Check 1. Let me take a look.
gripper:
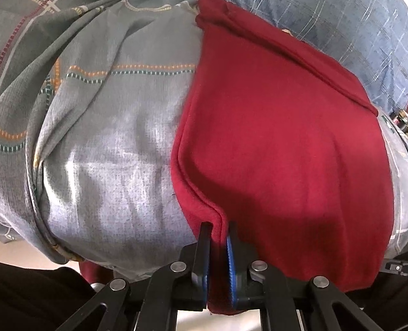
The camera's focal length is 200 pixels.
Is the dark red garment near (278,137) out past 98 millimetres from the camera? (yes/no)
Yes
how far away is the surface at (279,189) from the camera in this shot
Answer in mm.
146 millimetres
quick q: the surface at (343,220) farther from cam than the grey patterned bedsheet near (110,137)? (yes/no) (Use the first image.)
Yes
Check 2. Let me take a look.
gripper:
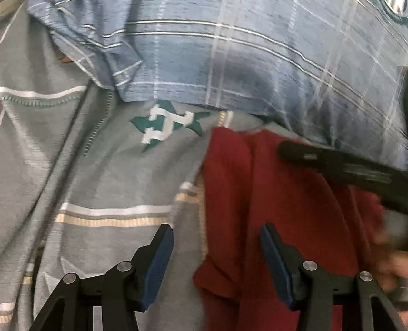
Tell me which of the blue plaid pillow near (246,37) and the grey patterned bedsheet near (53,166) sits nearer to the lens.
The grey patterned bedsheet
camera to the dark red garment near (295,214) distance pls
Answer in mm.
137 millimetres
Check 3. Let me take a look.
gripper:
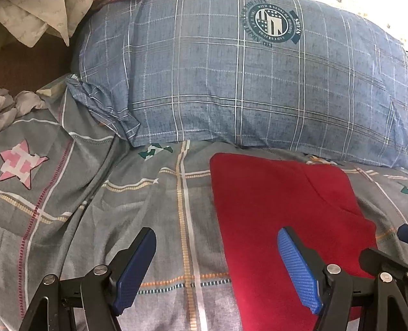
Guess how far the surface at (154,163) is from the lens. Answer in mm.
426 millimetres
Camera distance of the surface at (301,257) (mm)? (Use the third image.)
81 millimetres
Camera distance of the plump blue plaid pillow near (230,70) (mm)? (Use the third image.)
467 millimetres
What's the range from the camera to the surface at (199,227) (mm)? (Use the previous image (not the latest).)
157 millimetres
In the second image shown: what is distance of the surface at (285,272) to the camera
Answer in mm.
72 millimetres
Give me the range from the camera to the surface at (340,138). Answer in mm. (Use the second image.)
272 millimetres
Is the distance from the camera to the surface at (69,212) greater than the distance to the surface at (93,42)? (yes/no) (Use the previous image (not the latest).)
No
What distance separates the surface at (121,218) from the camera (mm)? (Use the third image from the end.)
114 millimetres
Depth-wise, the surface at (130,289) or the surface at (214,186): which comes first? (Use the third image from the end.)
The surface at (130,289)
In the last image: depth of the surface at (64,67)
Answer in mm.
435 millimetres
